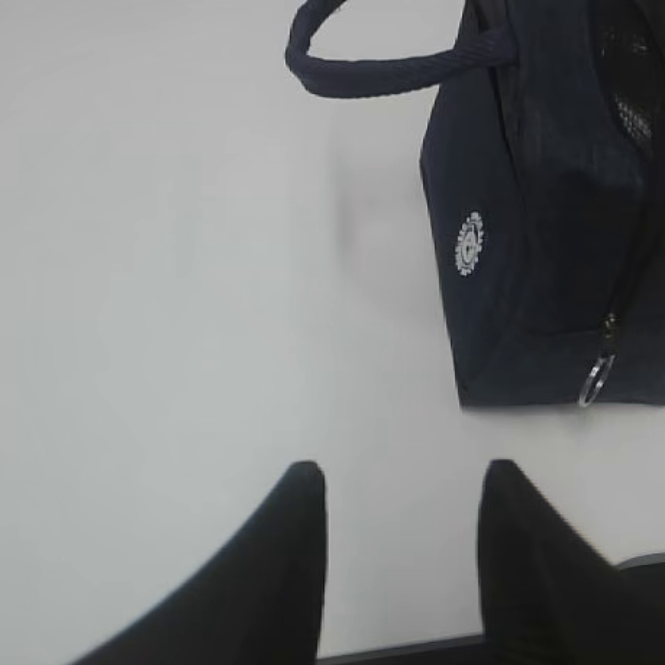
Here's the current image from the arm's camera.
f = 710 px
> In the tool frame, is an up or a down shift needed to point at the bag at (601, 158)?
up
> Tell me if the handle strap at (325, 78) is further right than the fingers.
no
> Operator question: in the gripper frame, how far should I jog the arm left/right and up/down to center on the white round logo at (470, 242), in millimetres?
right 41 mm, down 26 mm
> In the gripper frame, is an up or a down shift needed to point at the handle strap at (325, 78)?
up
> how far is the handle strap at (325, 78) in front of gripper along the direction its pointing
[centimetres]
25.1 cm
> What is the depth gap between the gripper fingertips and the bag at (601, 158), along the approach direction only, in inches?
7.4 in
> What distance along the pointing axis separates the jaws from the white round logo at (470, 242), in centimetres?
28.0 cm
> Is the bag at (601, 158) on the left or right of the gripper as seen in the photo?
right
